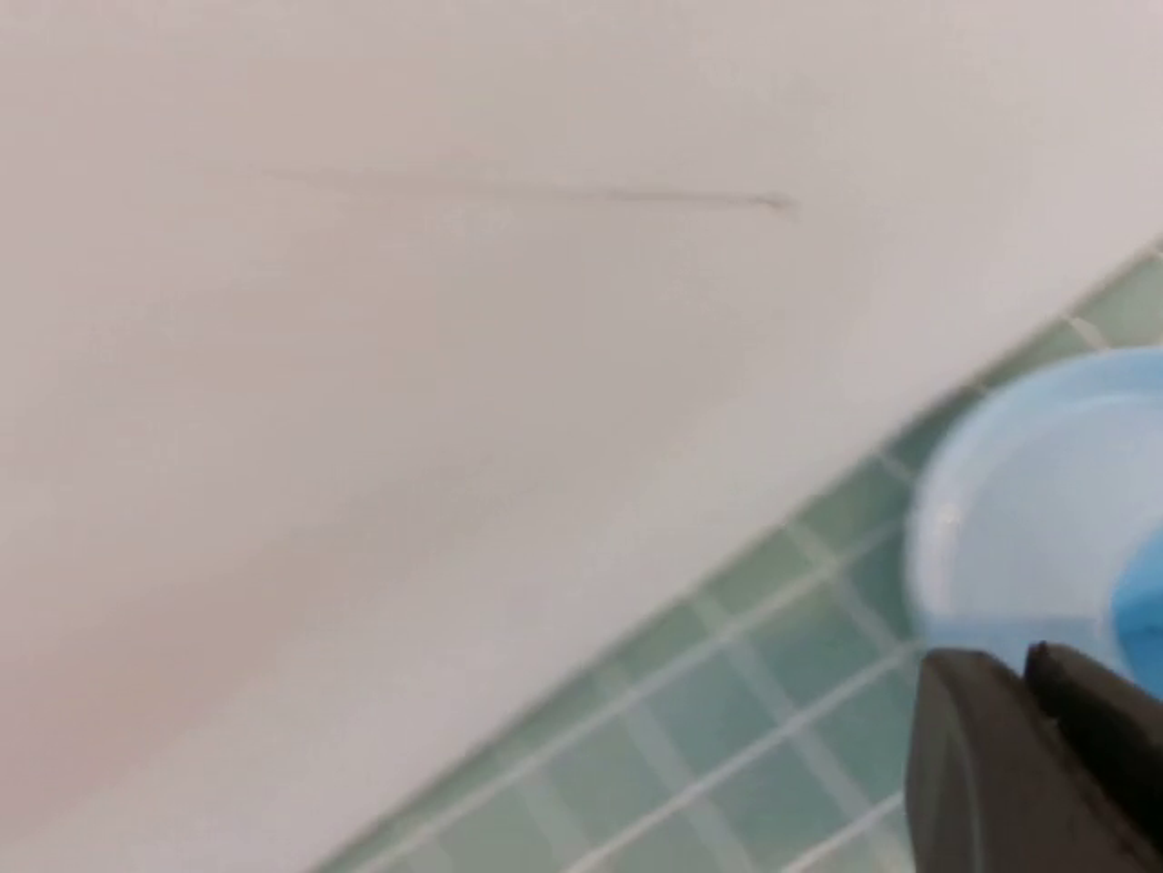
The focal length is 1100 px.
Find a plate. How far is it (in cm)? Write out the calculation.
Pixel: (1018, 528)
Endpoints: (1033, 373), (1033, 641)
Span in the image = 641 - 373 = 268 px
Real span ≈ 10.6 cm
Depth = focal length × real span / span in the image = 1100 × 10.6 / 268 = 43.5 cm
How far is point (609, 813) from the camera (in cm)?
42.2
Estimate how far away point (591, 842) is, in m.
0.419
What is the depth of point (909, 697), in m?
0.417
